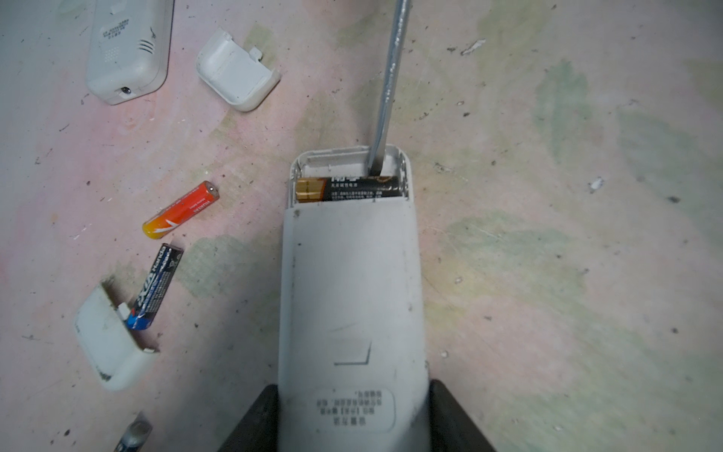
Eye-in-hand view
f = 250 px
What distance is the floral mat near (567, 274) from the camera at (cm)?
9.4 cm
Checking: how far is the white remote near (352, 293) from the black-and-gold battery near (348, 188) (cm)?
4.1 cm
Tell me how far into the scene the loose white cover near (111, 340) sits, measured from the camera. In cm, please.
12.9 cm
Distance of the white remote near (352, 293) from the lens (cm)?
9.1 cm
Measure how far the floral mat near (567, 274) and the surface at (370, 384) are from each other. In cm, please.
8.2 cm
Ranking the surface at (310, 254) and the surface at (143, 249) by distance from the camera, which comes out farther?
the surface at (143, 249)
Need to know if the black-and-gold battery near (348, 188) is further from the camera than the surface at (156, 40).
no
